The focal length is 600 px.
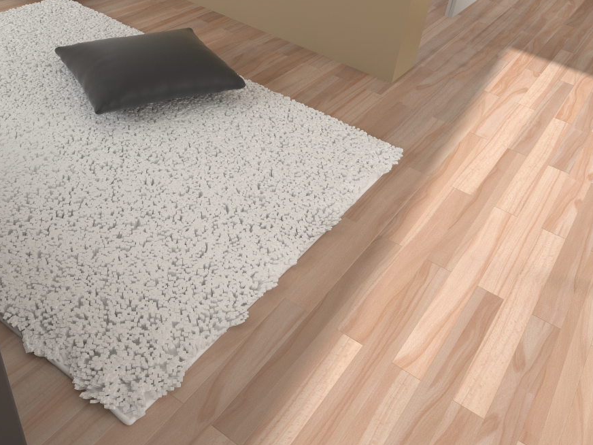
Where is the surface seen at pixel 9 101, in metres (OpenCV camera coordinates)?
(-1.08, -0.46, 2.23)

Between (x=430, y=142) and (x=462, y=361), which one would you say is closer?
(x=462, y=361)

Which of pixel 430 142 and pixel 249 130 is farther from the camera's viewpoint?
pixel 430 142

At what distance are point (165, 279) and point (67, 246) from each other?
1.01 feet

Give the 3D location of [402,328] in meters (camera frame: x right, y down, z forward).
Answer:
(0.29, 0.29, 1.69)

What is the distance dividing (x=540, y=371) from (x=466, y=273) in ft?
1.17

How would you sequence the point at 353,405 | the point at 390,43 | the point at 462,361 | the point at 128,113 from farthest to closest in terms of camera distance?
the point at 390,43, the point at 128,113, the point at 462,361, the point at 353,405

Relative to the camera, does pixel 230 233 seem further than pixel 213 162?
No

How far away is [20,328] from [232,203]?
2.33 feet

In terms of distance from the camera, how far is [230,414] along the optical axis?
1449 millimetres

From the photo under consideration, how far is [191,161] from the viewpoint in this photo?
209 centimetres

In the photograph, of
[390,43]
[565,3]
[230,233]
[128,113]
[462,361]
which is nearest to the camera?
[462,361]

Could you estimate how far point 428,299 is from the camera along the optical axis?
1.78 metres

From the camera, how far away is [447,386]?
61.9 inches

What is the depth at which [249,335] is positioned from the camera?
1618 millimetres

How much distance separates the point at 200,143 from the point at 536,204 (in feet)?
4.10

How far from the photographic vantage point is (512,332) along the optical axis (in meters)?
1.73

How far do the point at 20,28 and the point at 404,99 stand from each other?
178cm

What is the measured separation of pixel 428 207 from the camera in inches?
82.7

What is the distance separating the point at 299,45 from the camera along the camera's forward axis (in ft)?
9.67

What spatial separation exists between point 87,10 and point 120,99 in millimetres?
1076

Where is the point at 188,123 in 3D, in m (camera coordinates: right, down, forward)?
(-0.41, -0.38, 2.26)

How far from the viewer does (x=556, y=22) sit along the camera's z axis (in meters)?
3.62
